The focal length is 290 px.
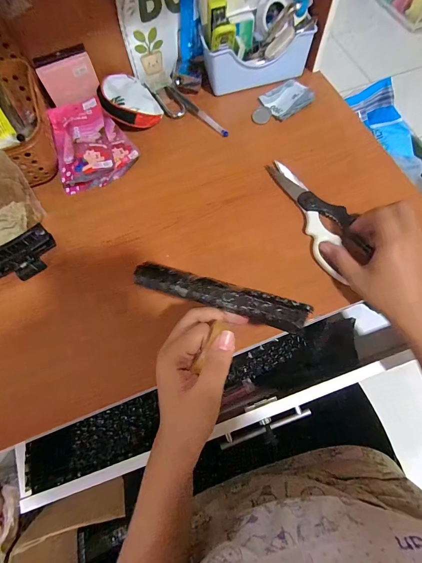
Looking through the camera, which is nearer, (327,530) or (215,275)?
(327,530)

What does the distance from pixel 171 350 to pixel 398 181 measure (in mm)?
370

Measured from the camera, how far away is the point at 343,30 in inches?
71.81

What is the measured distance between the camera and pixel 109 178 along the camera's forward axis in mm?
410

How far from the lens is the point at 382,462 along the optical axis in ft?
1.291

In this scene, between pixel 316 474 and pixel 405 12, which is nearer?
pixel 316 474

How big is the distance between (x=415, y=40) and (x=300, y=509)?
2.130m

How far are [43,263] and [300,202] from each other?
346 mm

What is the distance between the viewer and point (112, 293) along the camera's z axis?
0.366 metres

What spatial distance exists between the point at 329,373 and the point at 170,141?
40.5 centimetres

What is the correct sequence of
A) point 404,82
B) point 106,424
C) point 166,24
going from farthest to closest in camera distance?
point 404,82
point 166,24
point 106,424

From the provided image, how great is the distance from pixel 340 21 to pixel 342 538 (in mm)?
2512

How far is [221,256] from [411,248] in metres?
0.206

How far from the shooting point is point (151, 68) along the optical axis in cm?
46.9

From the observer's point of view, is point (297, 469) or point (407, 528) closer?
point (407, 528)

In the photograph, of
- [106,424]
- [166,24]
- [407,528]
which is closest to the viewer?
[407,528]

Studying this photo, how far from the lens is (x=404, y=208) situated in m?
0.310

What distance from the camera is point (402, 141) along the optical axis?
1.559 ft

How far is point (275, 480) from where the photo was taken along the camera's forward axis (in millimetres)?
354

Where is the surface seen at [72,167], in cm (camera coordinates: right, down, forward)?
(-18.9, -15.6, 39.5)

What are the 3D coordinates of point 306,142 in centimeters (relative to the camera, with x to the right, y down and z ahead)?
(14.1, -20.6, 42.7)

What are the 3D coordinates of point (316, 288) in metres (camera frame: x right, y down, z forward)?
(0.136, 0.009, 0.374)

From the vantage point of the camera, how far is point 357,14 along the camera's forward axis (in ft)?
5.639
